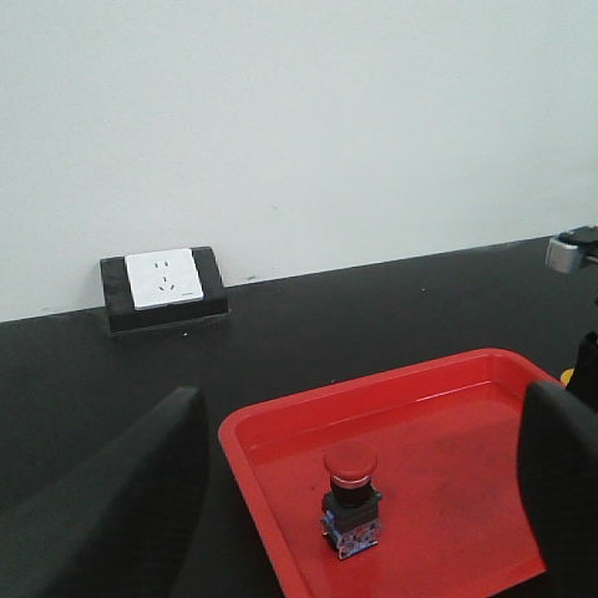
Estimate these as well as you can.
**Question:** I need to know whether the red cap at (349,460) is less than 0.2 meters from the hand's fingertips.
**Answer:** No

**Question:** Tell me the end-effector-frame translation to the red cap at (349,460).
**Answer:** Left: 0.009 meters, down: 0.211 meters, forward: 0.253 meters

